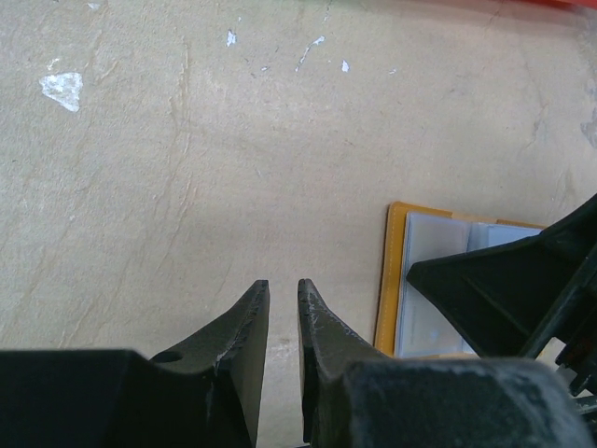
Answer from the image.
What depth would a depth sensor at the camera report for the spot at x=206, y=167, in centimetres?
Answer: 18.7 cm from the camera.
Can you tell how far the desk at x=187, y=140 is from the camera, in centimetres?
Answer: Looks like 18.4 cm.
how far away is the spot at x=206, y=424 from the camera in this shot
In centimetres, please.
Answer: Its depth is about 5.4 cm.
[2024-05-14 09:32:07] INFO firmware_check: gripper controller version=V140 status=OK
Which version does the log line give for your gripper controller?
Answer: The log line gives the gripper controller version as V140.
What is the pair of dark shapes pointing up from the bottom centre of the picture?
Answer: They are the two black fingers of your own gripper.
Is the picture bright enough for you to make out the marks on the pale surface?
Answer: Yes, the lighting is bright enough for the scuffs and white marks on the surface to show clearly.
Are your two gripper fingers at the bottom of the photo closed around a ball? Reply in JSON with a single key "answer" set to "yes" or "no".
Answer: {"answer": "no"}
